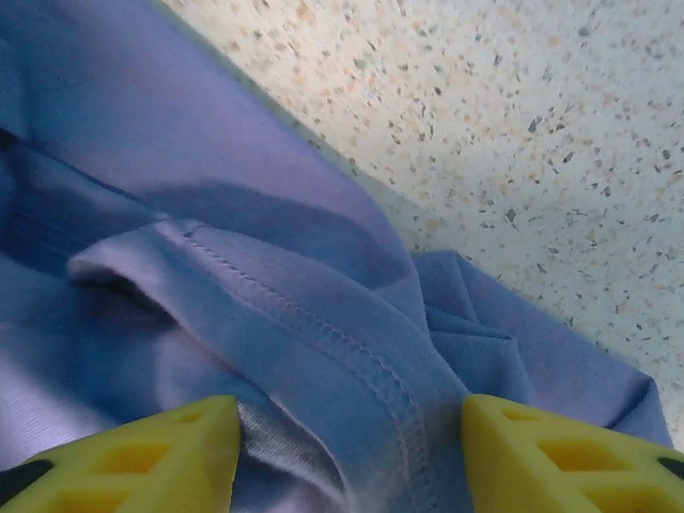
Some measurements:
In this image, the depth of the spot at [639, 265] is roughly 14.3 centimeters.
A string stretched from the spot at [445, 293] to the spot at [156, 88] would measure 11.4 centimeters.
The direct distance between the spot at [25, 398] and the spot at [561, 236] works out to 15.9 centimeters.
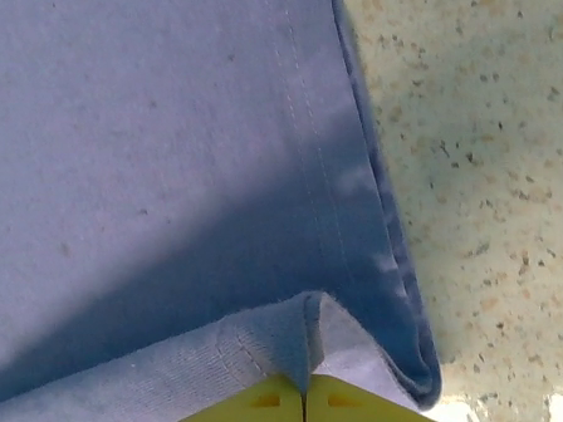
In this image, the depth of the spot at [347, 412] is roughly 7.4 centimeters.
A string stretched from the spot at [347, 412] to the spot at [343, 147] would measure 9.8 centimeters.
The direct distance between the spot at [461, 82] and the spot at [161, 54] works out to 10.2 centimeters.
